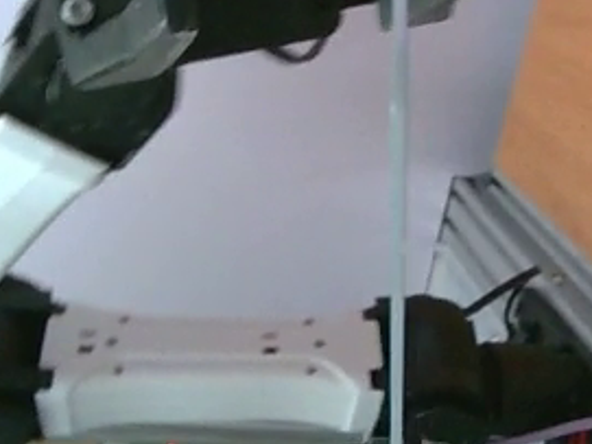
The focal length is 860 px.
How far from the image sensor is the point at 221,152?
2.659 feet

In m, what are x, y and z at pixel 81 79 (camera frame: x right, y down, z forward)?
(-0.050, -0.034, 0.209)

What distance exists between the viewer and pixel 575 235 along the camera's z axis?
604 millimetres

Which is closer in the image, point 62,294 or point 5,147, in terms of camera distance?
point 5,147

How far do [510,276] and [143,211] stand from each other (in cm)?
35.0

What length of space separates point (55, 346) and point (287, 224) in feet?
1.233

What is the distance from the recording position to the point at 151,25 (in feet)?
0.524

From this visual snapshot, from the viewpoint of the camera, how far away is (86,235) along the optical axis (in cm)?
83.4

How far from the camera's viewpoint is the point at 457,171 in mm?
849

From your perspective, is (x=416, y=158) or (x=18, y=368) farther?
(x=416, y=158)

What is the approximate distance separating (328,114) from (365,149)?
5.2 centimetres

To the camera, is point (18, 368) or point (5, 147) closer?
point (5, 147)

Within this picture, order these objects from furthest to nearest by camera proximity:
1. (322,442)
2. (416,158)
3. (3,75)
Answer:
1. (416,158)
2. (322,442)
3. (3,75)

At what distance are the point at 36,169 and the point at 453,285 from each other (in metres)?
0.529

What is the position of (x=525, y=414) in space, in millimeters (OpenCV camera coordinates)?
(146, 122, 541)

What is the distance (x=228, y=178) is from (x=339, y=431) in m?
0.357

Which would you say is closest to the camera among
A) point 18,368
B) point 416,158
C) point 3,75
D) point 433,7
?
point 433,7

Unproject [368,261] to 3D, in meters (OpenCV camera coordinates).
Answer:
(0.075, 0.040, 0.880)

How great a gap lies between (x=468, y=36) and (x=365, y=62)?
10.2cm

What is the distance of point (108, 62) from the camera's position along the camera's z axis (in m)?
0.193

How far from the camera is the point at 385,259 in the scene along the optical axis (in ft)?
2.898

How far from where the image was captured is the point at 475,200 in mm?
794

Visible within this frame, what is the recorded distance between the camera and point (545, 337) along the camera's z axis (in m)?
0.610
